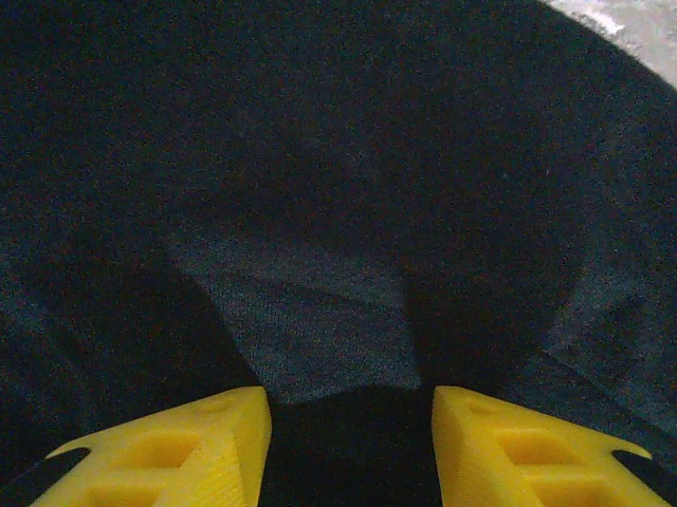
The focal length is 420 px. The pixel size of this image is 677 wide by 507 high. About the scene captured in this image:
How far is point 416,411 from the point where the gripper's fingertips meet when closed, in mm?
15

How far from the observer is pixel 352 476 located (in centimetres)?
9.8

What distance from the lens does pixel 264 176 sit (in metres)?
0.09

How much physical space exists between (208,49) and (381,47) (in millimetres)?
34

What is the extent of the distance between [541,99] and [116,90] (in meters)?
0.09

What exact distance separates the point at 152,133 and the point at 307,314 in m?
0.05

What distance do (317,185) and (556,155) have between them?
0.165ft

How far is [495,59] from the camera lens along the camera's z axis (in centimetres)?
8.3

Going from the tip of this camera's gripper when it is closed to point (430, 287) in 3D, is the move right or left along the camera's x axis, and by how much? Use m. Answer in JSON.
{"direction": "right", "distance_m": 0.017}

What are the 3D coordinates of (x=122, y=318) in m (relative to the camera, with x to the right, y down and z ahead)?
(-0.048, 0.014, 0.090)

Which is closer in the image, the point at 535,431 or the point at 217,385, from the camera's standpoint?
the point at 535,431

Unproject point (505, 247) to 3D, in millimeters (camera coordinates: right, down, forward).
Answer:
(35, -1, 89)

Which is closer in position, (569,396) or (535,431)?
(535,431)

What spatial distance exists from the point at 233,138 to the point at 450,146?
1.74 inches

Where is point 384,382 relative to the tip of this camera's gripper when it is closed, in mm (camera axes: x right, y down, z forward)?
(8, -6, 0)

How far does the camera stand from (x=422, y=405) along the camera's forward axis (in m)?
0.09

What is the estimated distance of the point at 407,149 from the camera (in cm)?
8.5

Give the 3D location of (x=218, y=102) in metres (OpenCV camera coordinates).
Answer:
(-0.025, -0.030, 0.083)

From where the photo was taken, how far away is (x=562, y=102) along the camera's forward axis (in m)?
0.08

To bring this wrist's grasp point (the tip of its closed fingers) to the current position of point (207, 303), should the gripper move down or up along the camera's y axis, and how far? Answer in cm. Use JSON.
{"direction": "up", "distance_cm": 2.4}

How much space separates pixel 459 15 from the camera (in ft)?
0.27

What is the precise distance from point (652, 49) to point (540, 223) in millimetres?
42

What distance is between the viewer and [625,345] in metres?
0.09

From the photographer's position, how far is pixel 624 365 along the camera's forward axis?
0.10m
